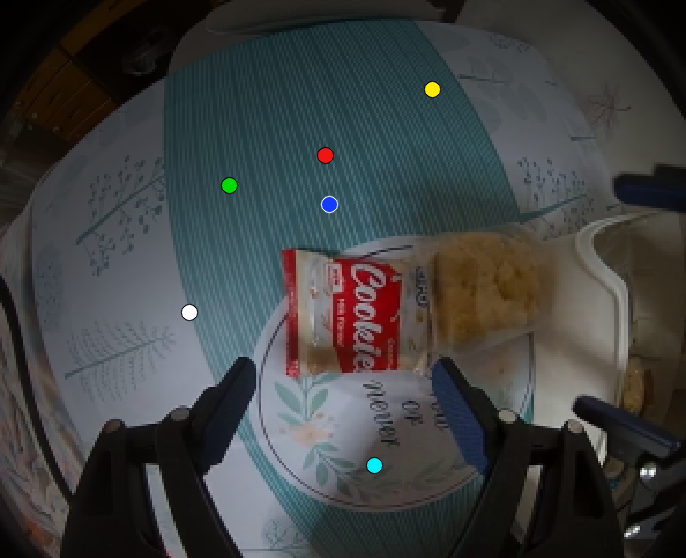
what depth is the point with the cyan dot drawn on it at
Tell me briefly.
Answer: I'd estimate 14.9 centimetres.
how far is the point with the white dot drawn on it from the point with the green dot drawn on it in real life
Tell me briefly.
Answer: I'd say 7.9 centimetres.
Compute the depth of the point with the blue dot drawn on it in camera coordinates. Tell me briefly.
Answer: That's 14.3 centimetres.
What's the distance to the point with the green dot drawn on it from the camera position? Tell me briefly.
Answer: It's 13.8 centimetres away.
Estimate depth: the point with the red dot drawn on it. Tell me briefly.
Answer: I'd estimate 14.1 centimetres.
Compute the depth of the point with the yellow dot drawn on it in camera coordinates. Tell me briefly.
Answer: 14.4 centimetres or so.
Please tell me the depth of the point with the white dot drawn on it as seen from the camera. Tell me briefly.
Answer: Somewhere near 13.8 centimetres.
